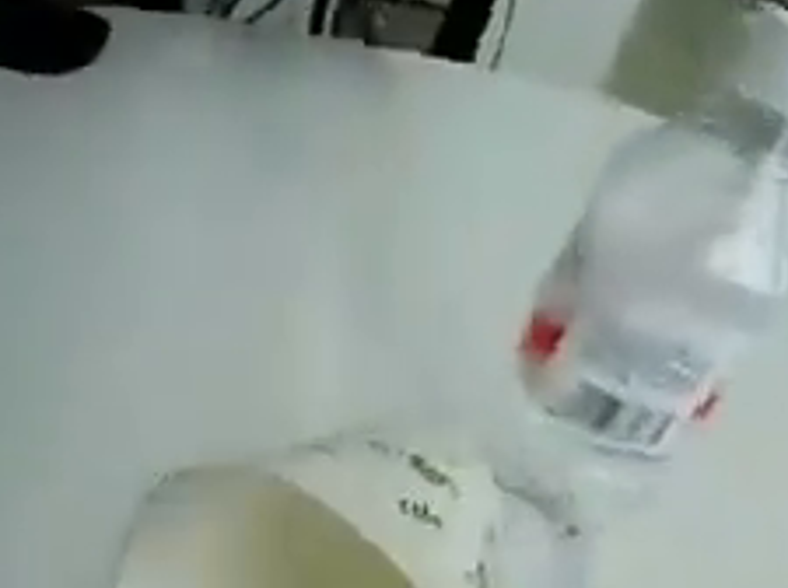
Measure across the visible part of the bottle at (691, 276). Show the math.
Real size ≈ 5.3 cm
Opposite edges: (582, 216), (769, 319)
Size in the image = √((769 − 582)² + (319 − 216)²) = 213 px
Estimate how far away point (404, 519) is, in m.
0.123
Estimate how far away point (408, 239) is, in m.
0.339
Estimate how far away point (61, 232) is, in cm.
27.1
